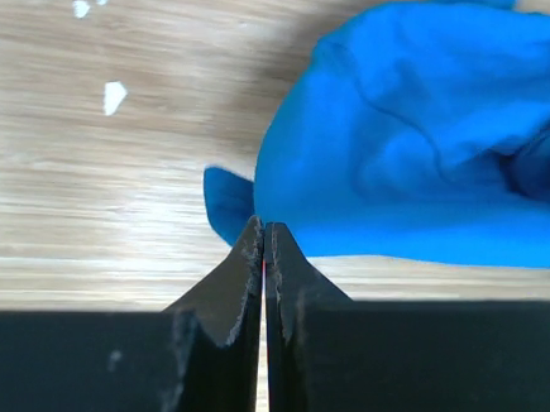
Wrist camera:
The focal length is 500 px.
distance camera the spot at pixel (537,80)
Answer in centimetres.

~26.3 centimetres

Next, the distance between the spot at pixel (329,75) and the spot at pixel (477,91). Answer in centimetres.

~8.6 centimetres

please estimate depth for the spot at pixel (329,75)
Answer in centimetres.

~23.0 centimetres

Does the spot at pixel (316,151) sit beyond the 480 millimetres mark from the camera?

no

